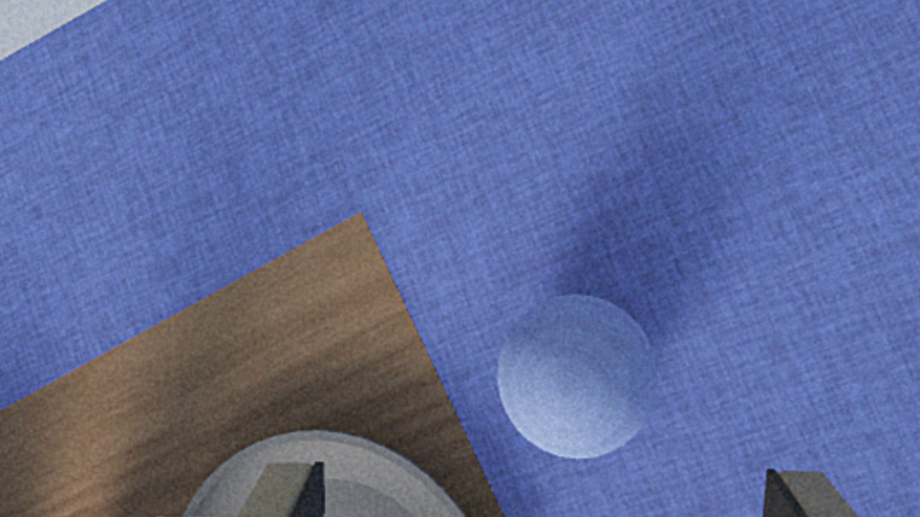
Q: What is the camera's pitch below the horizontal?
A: 74 deg
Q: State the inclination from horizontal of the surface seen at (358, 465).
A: 23 deg
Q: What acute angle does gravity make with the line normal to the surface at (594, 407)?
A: 21 deg
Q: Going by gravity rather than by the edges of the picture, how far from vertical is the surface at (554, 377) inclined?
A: 79 deg
